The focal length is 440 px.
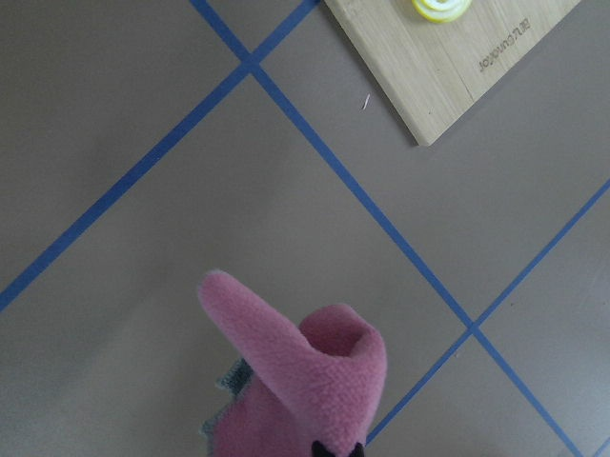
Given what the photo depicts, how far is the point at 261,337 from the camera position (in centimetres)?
16.5

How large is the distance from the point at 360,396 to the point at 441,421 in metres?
0.467

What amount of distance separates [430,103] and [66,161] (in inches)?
12.39

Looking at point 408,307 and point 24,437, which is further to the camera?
point 408,307

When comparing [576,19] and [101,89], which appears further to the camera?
[576,19]

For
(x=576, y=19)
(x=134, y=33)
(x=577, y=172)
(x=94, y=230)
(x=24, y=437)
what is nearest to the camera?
(x=134, y=33)

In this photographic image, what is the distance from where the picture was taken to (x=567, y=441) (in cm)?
66.4

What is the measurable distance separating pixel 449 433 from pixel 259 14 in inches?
20.79

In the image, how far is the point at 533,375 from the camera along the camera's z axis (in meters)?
0.593

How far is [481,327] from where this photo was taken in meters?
0.534

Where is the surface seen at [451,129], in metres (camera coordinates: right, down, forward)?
(0.147, -0.102, 0.446)

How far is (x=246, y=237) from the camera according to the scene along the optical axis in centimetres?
40.0

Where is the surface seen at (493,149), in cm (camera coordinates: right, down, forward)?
(19.9, -8.7, 47.0)

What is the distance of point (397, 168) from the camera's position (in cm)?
43.6

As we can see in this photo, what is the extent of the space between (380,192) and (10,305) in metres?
0.332

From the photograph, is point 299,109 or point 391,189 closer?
point 299,109

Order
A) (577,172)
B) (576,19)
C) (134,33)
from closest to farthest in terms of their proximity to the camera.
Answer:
(134,33) → (576,19) → (577,172)

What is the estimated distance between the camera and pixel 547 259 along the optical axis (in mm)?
543

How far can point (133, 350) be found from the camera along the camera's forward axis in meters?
0.390

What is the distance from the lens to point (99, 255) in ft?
1.180

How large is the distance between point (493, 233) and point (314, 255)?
0.714ft

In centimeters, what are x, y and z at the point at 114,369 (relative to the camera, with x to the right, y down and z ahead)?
(-16.7, 12.2, 38.9)

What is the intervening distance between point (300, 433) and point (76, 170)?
0.278m
